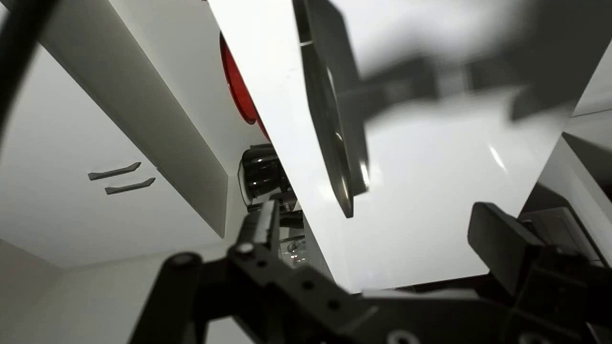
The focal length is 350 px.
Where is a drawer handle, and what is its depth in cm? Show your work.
Position in the image: (111, 190)
Edges: (105, 191), (153, 181)
Size in pixels = √((153 - 105)² + (191 - 181)²) = 49 px
Actual size ≈ 15.6 cm
Distance from the camera = focal length · actual size / size in pixels = 350 · 15.6 / 49 = 111.4 cm
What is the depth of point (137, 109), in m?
0.982
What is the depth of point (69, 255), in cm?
142.9
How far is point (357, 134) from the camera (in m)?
0.232
